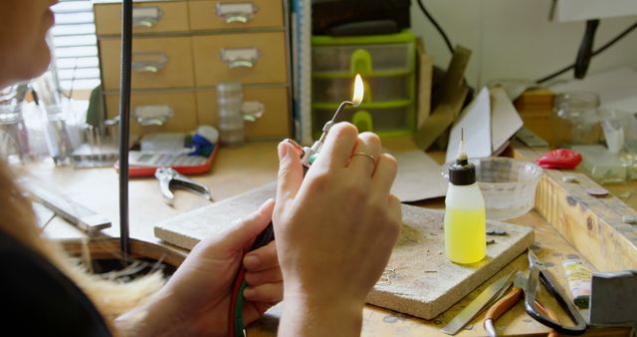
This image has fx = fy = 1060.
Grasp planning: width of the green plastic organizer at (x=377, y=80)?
Approximately 157 millimeters.
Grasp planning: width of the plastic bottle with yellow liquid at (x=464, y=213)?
Approximately 39 millimeters.
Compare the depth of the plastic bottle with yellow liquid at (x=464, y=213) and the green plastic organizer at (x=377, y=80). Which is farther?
Probably the green plastic organizer.
